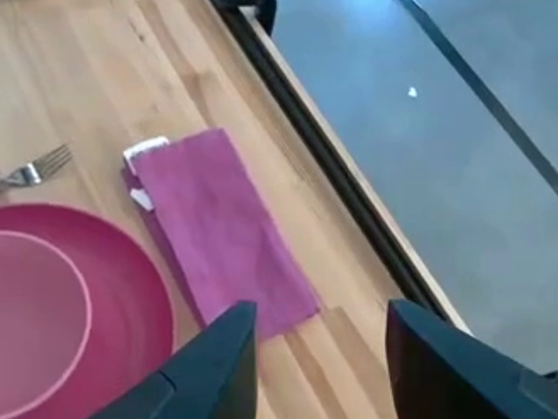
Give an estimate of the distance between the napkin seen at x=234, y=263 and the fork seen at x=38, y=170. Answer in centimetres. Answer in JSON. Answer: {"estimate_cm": 22.5}
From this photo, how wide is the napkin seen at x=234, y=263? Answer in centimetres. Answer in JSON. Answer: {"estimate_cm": 11.7}
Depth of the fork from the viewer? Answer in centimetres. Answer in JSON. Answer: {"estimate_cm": 56.6}
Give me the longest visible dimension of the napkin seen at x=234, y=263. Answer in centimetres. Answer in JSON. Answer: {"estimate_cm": 23.0}
